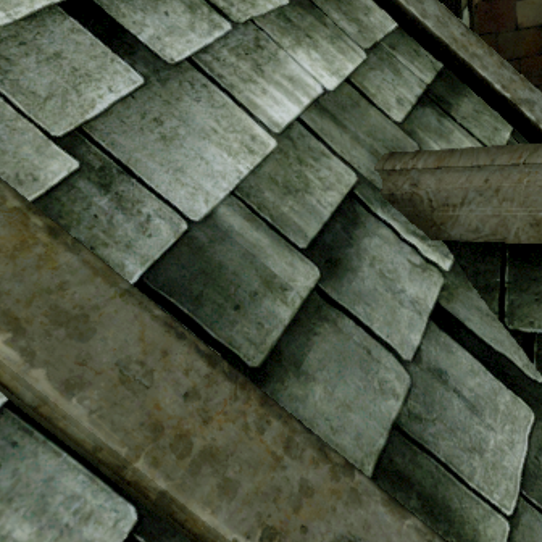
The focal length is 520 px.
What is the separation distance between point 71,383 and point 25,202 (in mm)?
761

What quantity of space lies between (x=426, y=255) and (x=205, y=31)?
1.94 meters

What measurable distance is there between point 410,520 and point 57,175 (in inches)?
83.9

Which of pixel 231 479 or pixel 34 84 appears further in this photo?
pixel 34 84

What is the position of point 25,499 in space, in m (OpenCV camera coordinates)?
(-0.82, 0.76, 1.69)

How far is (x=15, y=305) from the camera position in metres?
1.85

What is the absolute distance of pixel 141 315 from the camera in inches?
80.3

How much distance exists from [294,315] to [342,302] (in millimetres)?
315

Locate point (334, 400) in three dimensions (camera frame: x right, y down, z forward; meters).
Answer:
(0.30, 0.61, 2.40)

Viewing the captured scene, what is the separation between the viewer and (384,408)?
2502mm

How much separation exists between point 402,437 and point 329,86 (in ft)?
7.67

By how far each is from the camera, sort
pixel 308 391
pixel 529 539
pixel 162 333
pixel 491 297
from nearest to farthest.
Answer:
pixel 162 333, pixel 308 391, pixel 529 539, pixel 491 297

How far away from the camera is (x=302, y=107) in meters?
3.30

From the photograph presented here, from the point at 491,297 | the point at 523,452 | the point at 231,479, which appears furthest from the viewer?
the point at 491,297

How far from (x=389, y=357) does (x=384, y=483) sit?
628 millimetres

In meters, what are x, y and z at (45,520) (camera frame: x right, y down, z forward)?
(-0.75, 0.83, 1.69)

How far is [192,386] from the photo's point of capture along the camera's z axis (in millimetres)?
1993

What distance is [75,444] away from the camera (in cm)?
177

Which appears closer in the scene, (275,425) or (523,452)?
(275,425)

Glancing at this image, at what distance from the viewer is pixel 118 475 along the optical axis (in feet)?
5.77

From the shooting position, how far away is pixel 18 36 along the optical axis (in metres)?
2.58

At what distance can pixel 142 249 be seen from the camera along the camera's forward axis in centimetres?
232

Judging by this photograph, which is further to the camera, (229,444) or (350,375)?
(350,375)
